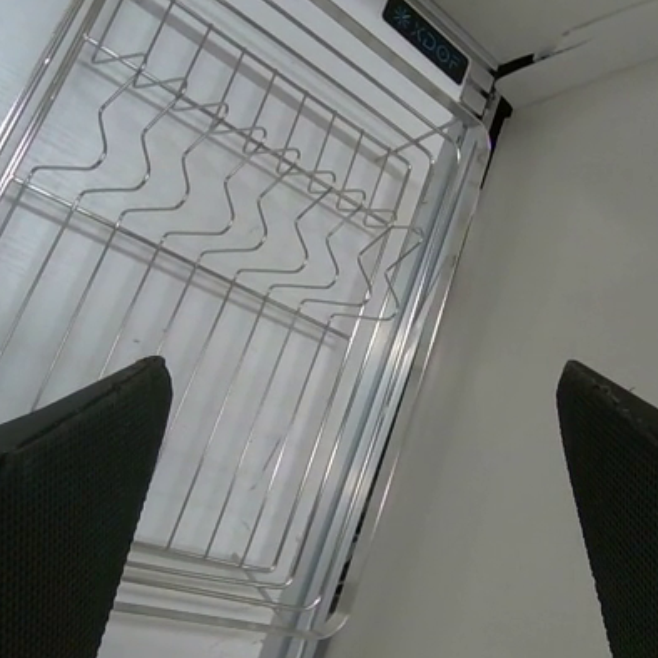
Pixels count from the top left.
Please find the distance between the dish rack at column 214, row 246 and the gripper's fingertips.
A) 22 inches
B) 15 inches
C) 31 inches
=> B) 15 inches
